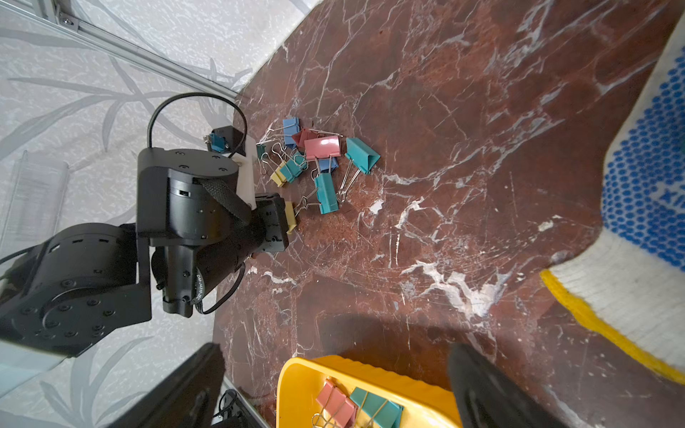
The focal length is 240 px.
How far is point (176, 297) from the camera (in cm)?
21.4
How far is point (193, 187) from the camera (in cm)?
18.0
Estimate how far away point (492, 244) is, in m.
0.200
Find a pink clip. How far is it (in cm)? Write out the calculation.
Location: (319, 147)
Edge pixels: (305, 150), (339, 145)
Span in the image = sqrt((339 - 305)^2 + (150 - 145)^2) = 34 px
Real span ≈ 5.0 cm
Depth = focal length * real span / span in the image = 240 * 5.0 / 34 = 35.3 cm
